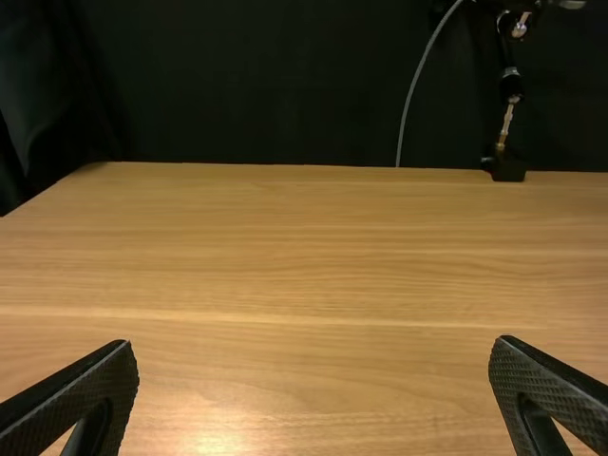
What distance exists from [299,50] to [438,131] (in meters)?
0.28

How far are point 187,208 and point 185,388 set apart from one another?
275 millimetres

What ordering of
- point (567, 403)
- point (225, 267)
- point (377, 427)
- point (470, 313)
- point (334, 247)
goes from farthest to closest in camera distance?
1. point (334, 247)
2. point (225, 267)
3. point (470, 313)
4. point (377, 427)
5. point (567, 403)

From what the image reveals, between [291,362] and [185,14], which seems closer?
[291,362]

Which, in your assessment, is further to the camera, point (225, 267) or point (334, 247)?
point (334, 247)

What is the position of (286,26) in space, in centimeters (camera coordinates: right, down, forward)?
(-3.3, -31.9, 58.9)

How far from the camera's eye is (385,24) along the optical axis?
58.1 centimetres

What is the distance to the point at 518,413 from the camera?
2.76 inches

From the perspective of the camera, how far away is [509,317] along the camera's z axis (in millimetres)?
316

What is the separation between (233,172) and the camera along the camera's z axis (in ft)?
1.94

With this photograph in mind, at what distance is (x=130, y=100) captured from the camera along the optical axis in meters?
0.66

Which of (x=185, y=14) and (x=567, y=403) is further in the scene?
(x=185, y=14)

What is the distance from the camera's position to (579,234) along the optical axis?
0.43 meters

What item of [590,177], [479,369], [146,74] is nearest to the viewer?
[479,369]

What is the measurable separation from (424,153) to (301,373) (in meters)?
0.53

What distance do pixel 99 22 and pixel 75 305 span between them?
507 mm

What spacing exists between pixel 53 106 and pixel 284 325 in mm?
537

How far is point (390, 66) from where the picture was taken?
610 mm

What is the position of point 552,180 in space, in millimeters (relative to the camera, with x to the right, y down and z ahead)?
(382, -72, 572)

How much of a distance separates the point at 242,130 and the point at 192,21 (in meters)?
0.19

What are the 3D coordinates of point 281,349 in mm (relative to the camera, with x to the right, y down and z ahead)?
(-20, 95, 287)

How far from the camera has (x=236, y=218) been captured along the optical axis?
462 mm

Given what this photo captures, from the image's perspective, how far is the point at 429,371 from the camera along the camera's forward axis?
10.57 inches
